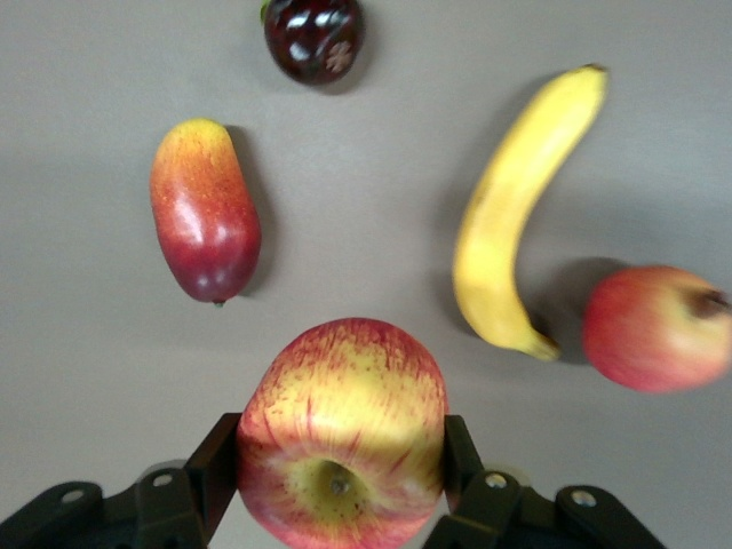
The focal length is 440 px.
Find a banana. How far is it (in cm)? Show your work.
Pixel: (563, 109)
Opposite edges: (499, 346), (545, 84)
Apparent size = sqrt((545 - 499)^2 + (346 - 84)^2) = 266 px
True size: about 16.8 cm
Distance = focal length * true size / apparent size = 440 * 16.8 / 266 = 27.8 cm
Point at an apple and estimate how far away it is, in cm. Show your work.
Pixel: (341, 429)
Opposite edges: (237, 433), (443, 433)
Apparent size = 443 - 237 = 206 px
True size: about 6.3 cm
Distance = focal length * true size / apparent size = 440 * 6.3 / 206 = 13.5 cm
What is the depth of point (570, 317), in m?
0.32
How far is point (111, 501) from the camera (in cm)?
11.0
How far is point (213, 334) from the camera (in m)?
0.35
